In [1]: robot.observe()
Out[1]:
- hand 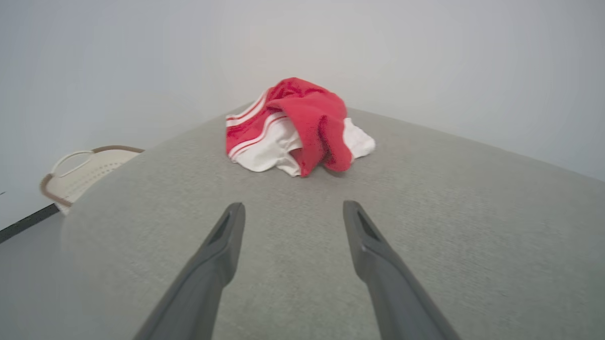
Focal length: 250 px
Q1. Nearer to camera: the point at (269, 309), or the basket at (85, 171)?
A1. The point at (269, 309)

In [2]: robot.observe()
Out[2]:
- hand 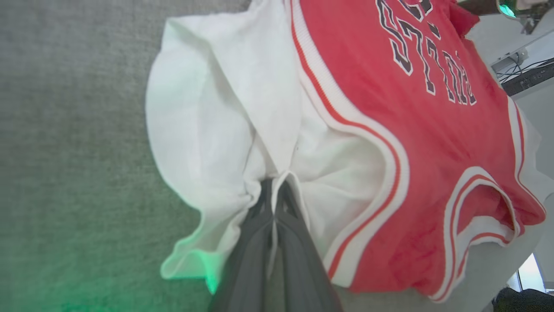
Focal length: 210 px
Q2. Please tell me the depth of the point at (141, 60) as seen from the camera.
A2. About 3.2 in

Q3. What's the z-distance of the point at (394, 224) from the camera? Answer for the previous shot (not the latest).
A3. About 9.9 in

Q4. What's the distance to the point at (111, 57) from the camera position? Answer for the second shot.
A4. About 3.1 in

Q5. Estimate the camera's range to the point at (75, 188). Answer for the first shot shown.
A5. About 27.7 in

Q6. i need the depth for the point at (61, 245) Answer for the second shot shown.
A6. About 2.5 in

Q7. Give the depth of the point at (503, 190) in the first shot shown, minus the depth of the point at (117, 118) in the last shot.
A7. 8.9 in

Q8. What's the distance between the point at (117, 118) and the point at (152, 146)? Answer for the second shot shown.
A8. About 0.6 in

